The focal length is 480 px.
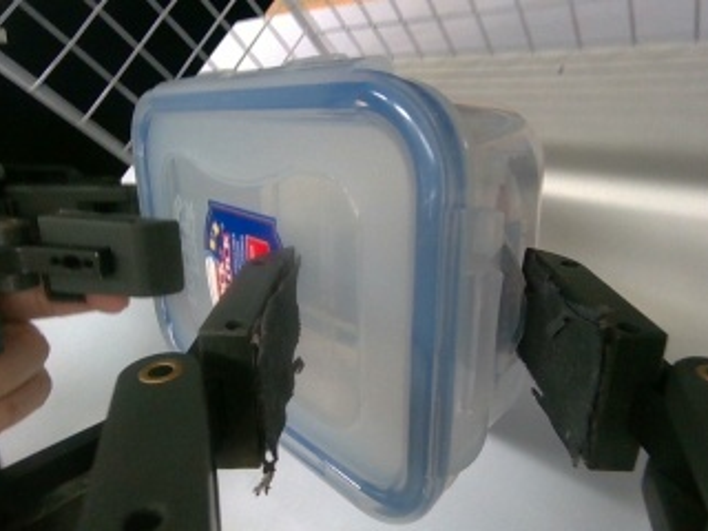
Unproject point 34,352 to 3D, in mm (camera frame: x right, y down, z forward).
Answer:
(-131, 36, 198)

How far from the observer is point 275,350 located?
0.263 feet

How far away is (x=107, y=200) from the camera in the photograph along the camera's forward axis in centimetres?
19.2

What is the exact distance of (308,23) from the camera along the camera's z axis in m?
0.341

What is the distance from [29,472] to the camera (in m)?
0.061

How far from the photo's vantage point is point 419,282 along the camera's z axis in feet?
0.249

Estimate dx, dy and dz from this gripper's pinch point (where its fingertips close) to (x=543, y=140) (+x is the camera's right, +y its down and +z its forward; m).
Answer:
(0.081, -0.066, 0.117)

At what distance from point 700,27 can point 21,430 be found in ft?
1.635

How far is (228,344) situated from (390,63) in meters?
0.300

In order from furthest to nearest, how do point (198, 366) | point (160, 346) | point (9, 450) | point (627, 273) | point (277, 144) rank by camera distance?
point (9, 450), point (160, 346), point (627, 273), point (277, 144), point (198, 366)

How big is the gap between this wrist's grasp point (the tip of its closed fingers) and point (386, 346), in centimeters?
2.9

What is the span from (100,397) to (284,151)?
0.314 meters

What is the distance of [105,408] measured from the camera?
330 millimetres

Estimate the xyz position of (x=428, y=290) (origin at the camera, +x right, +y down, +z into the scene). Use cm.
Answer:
(1.2, 0.4, 7.5)

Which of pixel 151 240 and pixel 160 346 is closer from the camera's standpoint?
pixel 151 240

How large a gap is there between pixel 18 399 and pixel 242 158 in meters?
0.164

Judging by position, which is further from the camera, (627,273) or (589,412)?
(627,273)

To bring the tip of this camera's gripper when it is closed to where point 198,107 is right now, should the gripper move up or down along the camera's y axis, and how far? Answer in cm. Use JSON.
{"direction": "up", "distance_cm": 4.7}

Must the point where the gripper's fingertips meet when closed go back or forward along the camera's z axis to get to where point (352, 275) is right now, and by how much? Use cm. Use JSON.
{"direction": "back", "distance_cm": 2.5}

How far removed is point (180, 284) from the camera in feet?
0.485

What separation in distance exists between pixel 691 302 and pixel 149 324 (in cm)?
32.5

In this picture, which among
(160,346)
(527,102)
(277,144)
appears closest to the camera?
(277,144)

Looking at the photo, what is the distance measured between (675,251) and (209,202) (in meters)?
0.164

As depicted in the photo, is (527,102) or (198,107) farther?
(527,102)

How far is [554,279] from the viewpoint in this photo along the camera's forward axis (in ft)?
0.284

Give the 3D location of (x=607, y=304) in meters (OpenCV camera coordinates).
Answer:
(0.040, 0.006, 0.075)

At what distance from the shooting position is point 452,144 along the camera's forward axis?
7.0 cm
